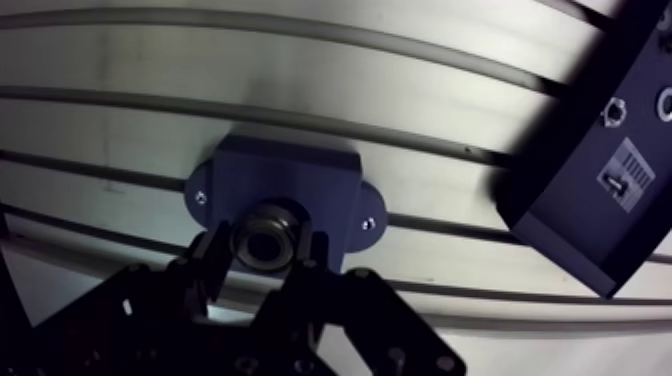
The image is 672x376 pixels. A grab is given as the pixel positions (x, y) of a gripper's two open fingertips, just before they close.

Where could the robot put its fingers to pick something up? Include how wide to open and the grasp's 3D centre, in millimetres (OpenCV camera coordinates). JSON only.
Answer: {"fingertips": [[608, 205], [625, 166]], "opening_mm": 30, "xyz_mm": [189, -8, 202]}

